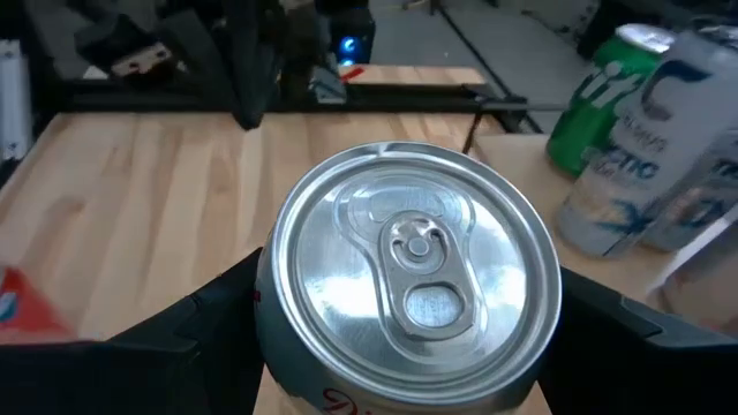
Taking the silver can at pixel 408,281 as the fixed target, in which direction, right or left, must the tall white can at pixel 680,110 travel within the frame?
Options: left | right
left
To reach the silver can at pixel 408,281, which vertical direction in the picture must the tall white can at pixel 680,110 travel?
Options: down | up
down
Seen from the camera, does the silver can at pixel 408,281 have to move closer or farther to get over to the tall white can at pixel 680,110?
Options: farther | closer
farther
